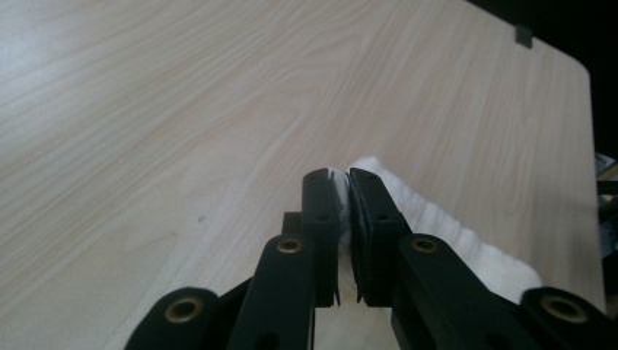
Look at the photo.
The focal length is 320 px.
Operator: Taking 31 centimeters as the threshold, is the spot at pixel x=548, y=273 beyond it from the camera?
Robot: No.
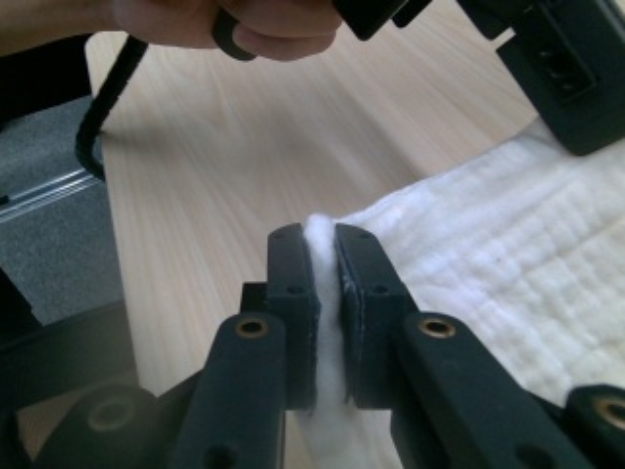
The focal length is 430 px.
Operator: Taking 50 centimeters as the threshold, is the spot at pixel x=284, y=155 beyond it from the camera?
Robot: No.
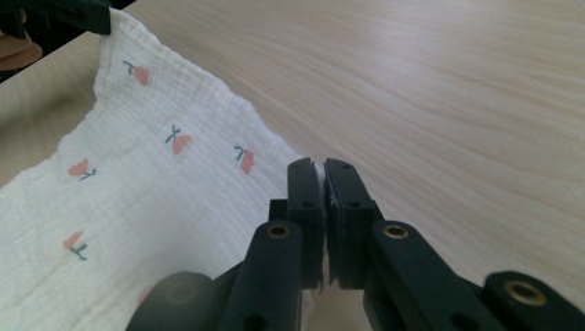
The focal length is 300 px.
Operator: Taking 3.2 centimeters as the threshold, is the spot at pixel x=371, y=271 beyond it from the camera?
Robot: Yes.
